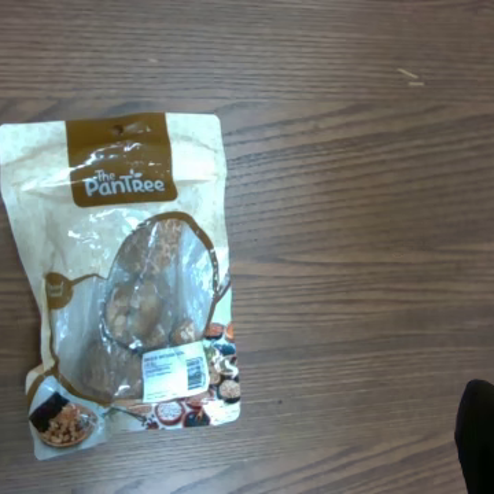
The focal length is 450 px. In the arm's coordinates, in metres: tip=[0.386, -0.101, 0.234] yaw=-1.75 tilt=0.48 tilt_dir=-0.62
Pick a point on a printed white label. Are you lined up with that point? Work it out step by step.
Printed white label: pixel (176, 365)
Going straight down, the gripper lands at: (147, 288)
Error right in the picture ≈ 0.020 m
Error up in the picture ≈ -0.054 m
Picture right, in the arm's axes = (cos(yaw), sin(yaw)) = (cos(-1.75), sin(-1.75)) = (-0.178, -0.984)
Picture up, in the arm's axes = (-sin(yaw), cos(yaw)) = (0.984, -0.178)
Move = error right × picture right + error up × picture up = 0.020 × (-0.178, -0.984) + (-0.054) × (0.984, -0.178) = (-0.057, -0.010) m
New position = tip + move = (0.386, -0.101) + (-0.057, -0.010) = (0.329, -0.111) m
Length of the move = √((-0.057)² + (-0.010)²) = 0.058 m
Lined up (within 0.02 m)? 0.058 ≥ 0.02, so no
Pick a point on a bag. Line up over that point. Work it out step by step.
Bag: pixel (114, 180)
Going straight down, the gripper lands at: (147, 288)
Error right in the picture ≈ -0.022 m
Error up in the picture ≈ 0.073 m
Picture right, in the arm's axes = (cos(yaw), sin(yaw)) = (cos(-1.75), sin(-1.75)) = (-0.178, -0.984)
Picture up, in the arm's axes = (-sin(yaw), cos(yaw)) = (0.984, -0.178)
Move = error right × picture right + error up × picture up = -0.022 × (-0.178, -0.984) + 0.073 × (0.984, -0.178) = (0.076, 0.009) m
New position = tip + move = (0.386, -0.101) + (0.076, 0.009) = (0.462, -0.092) m
Length of the move = √(0.076² + 0.009²) = 0.077 m
Lined up to begin with (within 0.02 m)? 0.077 ≥ 0.02, so no
